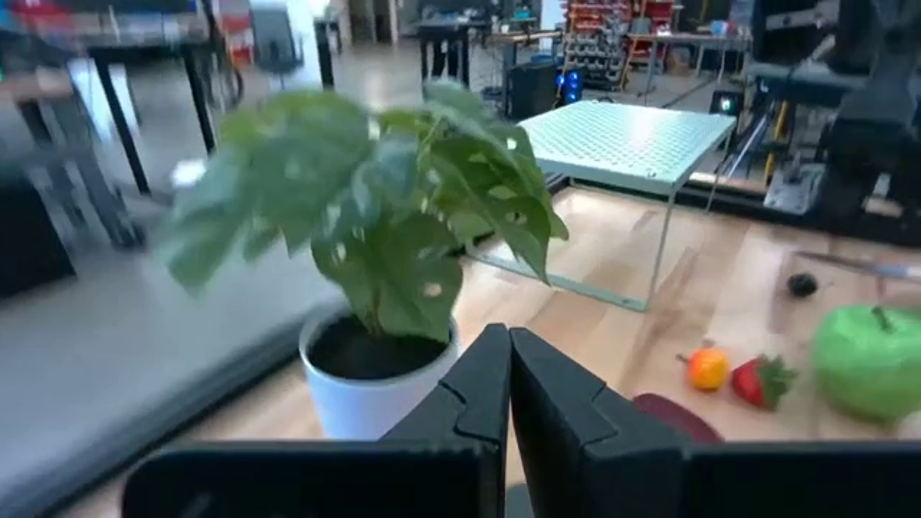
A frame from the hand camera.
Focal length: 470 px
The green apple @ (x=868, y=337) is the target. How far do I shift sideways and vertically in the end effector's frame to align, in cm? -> Right by 26.9 cm, down by 10.2 cm.
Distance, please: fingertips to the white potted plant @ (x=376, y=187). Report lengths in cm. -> 10.4 cm.
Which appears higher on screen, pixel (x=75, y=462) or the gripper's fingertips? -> The gripper's fingertips.
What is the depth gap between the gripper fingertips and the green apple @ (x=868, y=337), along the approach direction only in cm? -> 18.8 cm.
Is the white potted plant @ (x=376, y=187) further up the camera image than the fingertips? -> Yes.
